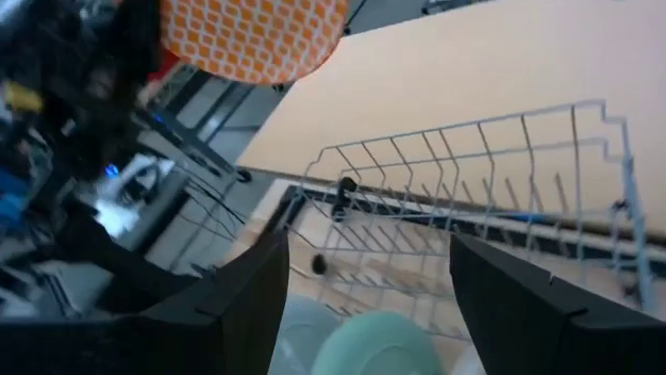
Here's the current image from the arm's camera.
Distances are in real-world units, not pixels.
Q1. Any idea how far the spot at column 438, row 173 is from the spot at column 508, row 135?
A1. About 15.5 cm.

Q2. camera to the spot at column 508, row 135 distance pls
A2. 68.9 cm or so.

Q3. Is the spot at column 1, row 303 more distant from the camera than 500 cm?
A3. Nope

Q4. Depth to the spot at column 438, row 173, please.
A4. About 73.1 cm.

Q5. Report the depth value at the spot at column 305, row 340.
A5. Approximately 49.3 cm.

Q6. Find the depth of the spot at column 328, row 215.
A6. Looks like 84.7 cm.

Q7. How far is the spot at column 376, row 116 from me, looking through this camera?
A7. About 100.8 cm.

